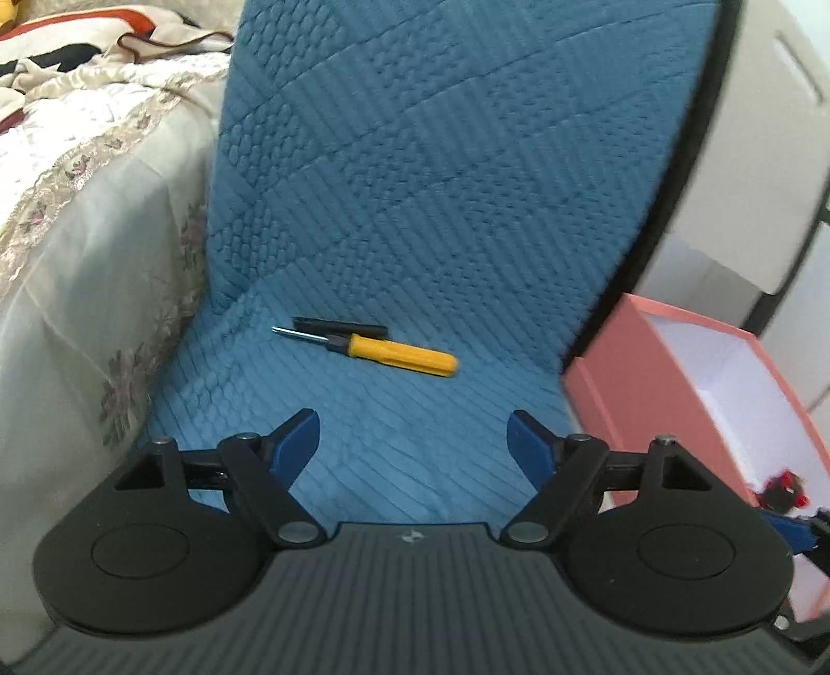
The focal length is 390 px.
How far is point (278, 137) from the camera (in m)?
0.24
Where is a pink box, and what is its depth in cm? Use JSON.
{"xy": [661, 368], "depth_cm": 29.4}
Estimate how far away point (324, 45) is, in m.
0.21
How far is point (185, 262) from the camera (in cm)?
22.7
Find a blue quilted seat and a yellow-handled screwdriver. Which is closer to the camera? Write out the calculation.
Blue quilted seat: pixel (451, 172), depth: about 27.2 cm
Yellow-handled screwdriver: pixel (387, 352), depth: about 31.9 cm
Depths: 27.2 < 31.9
Closer to the camera: blue quilted seat
